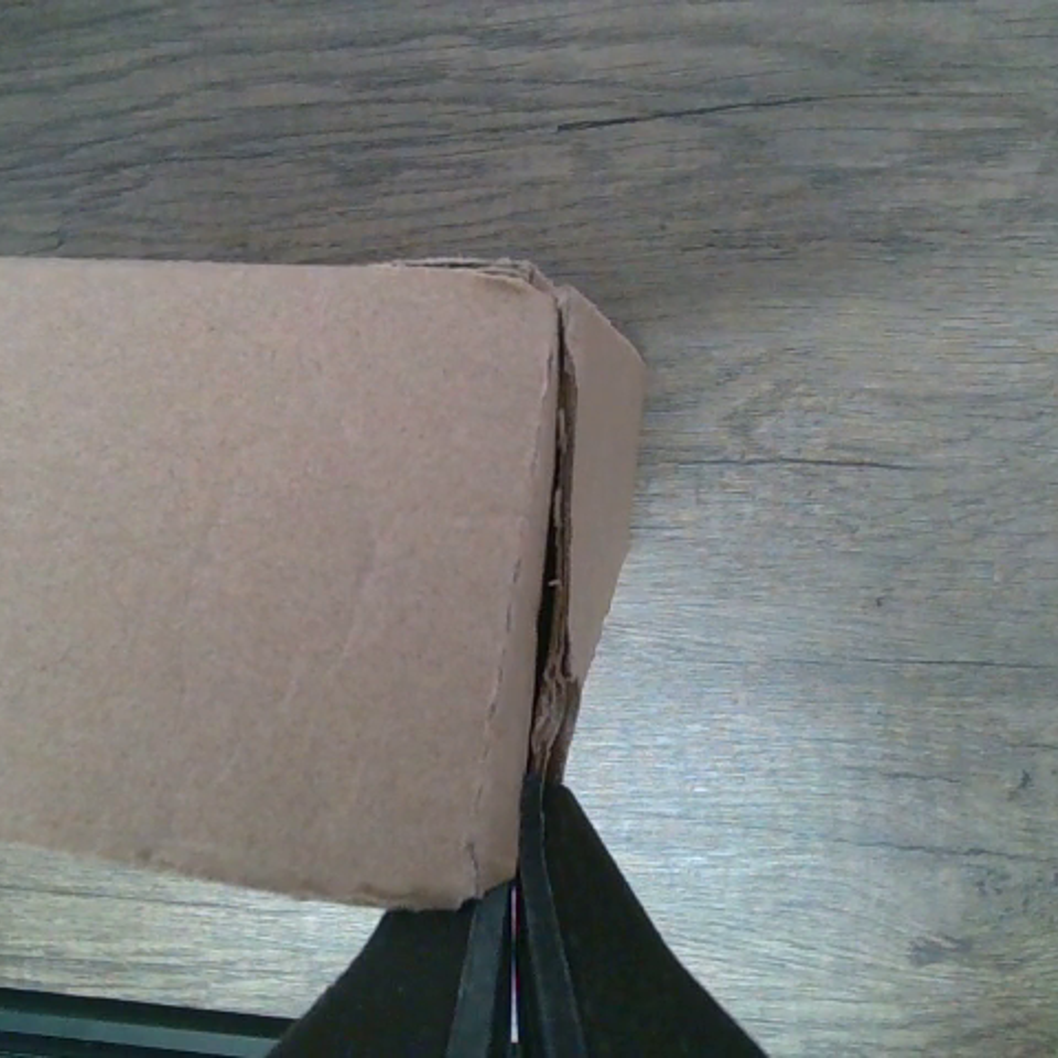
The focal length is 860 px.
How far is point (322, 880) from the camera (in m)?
0.069
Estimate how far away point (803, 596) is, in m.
0.259
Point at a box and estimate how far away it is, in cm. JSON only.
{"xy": [210, 571], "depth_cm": 8.0}
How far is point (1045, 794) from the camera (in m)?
0.251
